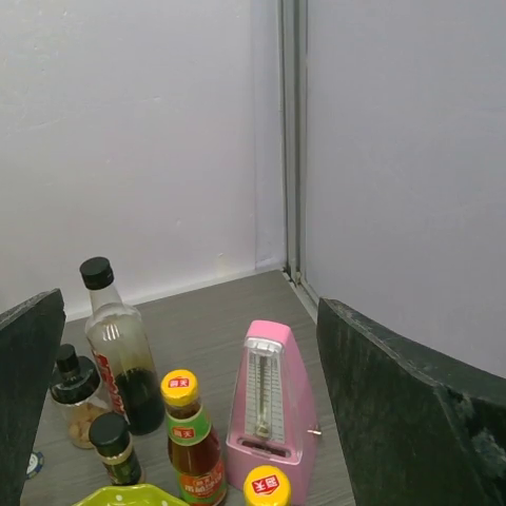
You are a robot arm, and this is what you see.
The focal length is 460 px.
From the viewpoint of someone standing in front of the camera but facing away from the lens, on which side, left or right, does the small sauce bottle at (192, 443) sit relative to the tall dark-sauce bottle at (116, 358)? right
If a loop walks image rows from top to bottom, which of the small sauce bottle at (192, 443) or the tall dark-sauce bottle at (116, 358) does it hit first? the tall dark-sauce bottle
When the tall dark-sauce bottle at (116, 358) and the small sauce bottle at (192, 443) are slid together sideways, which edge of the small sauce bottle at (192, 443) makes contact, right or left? left
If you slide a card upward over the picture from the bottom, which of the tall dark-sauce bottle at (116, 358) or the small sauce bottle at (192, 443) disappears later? the tall dark-sauce bottle
